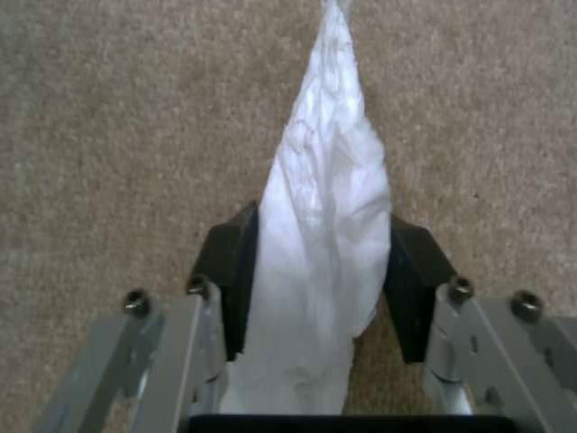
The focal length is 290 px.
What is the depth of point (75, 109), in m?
0.123
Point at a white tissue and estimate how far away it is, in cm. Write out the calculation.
Pixel: (325, 205)
Edge pixels: (261, 202), (389, 227)
Size in the image = sqrt((389 - 261)**2 + (227 - 202)**2) = 130 px
Actual size ~ 4.8 cm
Distance from the camera = focal length * actual size / size in the image = 290 * 4.8 / 130 = 10.7 cm
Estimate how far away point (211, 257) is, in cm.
8.7
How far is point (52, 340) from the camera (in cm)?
11.7
